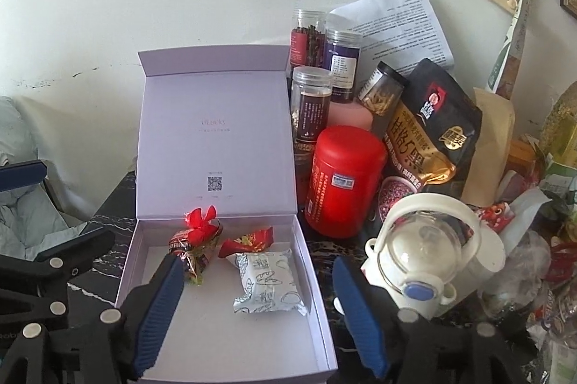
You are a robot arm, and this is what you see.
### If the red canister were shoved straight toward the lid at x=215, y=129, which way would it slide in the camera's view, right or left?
left

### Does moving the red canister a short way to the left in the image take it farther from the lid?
no

